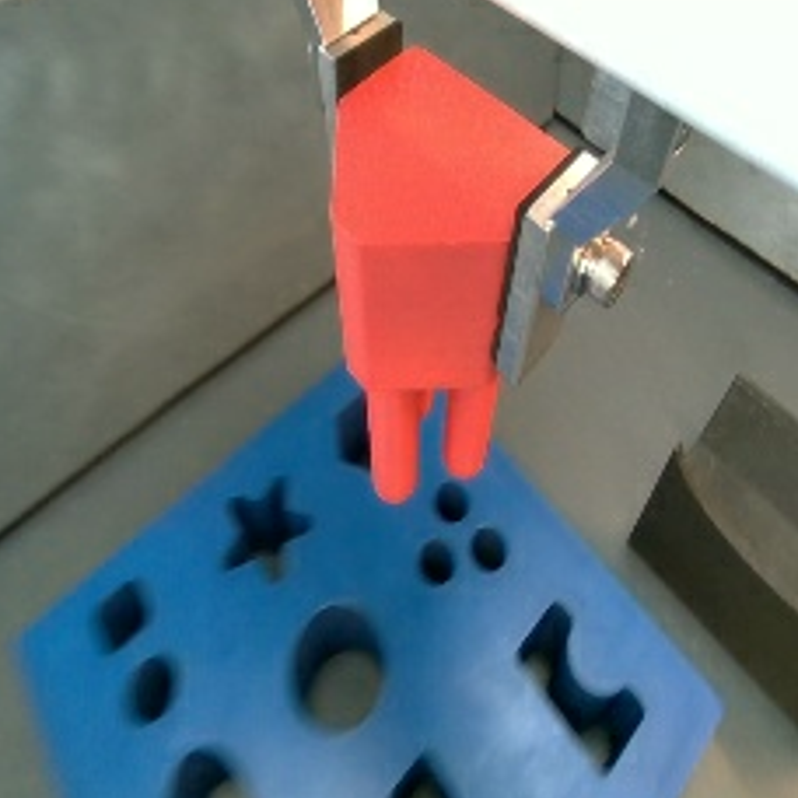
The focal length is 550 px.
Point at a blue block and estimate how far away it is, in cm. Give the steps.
Pixel: (519, 677)
Edge pixels: (68, 595), (628, 595)
Apparent span = 628 - 68 = 560 px
Real span ~ 26.7 cm
Depth = focal length * real span / apparent span = 550 * 26.7 / 560 = 26.2 cm
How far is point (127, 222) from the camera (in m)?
0.354
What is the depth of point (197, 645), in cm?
24.8
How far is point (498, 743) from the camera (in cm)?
22.7
